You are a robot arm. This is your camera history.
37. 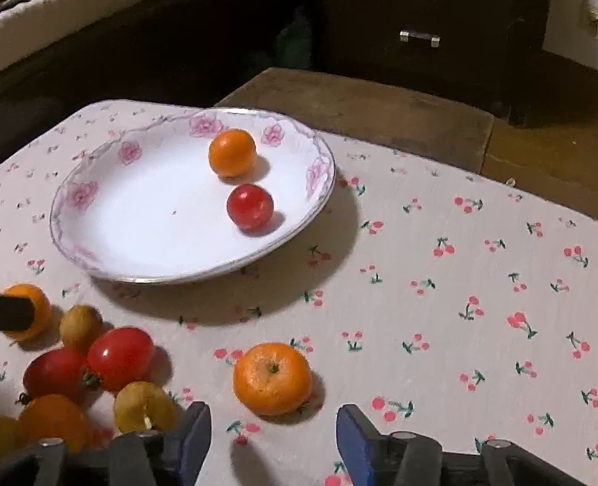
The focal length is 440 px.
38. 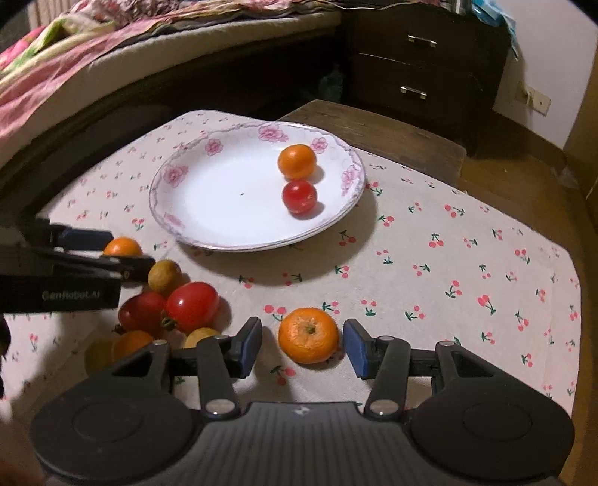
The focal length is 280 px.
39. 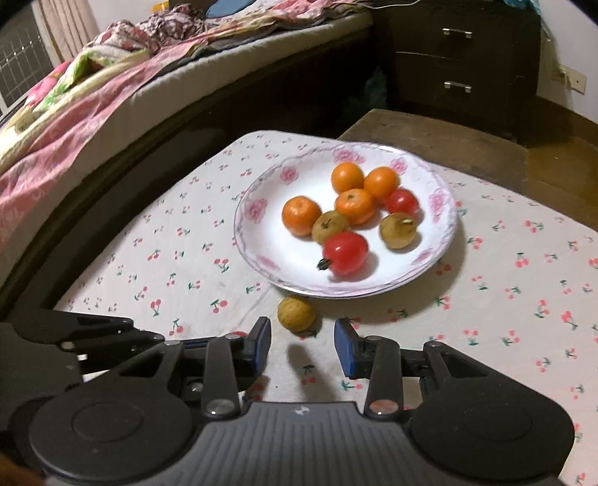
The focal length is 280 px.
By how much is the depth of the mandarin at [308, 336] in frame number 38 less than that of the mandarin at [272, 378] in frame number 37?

3.0 centimetres.

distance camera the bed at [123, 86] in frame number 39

About 27.8 centimetres.

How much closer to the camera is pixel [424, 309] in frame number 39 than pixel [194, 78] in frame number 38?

22.7 centimetres.

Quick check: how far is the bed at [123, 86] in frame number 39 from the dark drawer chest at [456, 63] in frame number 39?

About 90.8 centimetres.

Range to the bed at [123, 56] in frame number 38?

About 26.6 centimetres.

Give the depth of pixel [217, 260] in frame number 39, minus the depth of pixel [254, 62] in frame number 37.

-60.5 centimetres.

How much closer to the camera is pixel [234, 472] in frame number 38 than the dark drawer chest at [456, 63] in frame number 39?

58.6 centimetres.

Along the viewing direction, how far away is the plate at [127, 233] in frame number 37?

About 27.2 centimetres.

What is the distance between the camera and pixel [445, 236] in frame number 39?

About 17.7 centimetres.

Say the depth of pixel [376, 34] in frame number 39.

About 69.1 centimetres.

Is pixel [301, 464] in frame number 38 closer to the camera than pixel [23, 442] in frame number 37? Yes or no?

Yes.

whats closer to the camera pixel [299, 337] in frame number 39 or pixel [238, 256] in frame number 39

Pixel [299, 337] in frame number 39.

